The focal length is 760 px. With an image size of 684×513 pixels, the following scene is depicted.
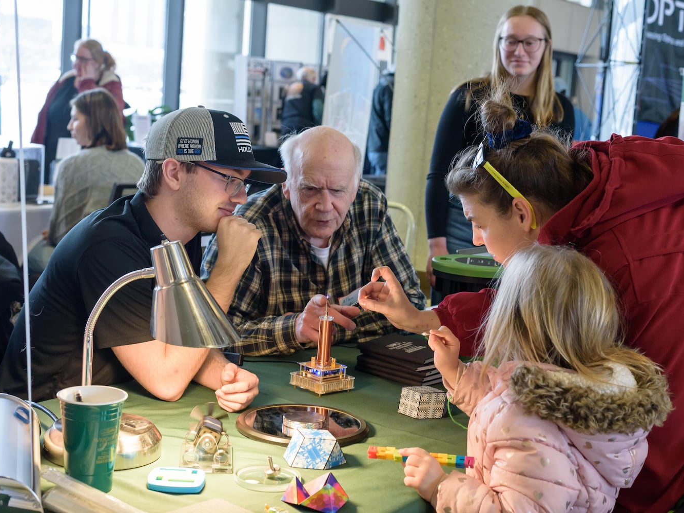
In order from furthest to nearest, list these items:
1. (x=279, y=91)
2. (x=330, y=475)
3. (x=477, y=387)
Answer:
(x=279, y=91) > (x=477, y=387) > (x=330, y=475)

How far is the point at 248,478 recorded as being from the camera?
1382 mm

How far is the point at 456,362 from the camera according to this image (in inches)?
66.3

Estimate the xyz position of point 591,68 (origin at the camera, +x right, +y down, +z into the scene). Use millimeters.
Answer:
(4718, -3548, 14386)

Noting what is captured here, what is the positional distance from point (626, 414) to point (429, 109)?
17.3 feet

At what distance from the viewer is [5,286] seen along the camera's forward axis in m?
2.34

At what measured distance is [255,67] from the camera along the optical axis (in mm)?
7027

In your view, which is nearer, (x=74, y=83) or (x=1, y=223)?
(x=1, y=223)

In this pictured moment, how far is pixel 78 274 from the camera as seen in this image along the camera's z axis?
1823 mm

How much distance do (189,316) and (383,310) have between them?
2.90 ft

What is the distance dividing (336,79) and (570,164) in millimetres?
5589

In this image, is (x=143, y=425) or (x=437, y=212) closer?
(x=143, y=425)

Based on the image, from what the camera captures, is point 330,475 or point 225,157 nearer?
point 330,475

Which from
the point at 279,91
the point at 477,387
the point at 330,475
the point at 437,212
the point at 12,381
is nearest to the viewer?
the point at 330,475

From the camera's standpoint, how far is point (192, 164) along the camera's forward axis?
79.0 inches

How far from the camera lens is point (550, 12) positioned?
43.7 ft

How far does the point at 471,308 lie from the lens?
6.36 ft

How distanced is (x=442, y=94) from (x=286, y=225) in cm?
391

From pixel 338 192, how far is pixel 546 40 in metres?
1.50

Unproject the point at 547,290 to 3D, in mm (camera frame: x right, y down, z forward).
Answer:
(374, 61, 1384)

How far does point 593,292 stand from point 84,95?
14.0 ft

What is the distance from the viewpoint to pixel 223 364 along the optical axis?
6.33ft

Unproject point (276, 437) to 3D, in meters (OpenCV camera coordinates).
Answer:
(-0.13, 0.38, 1.58)
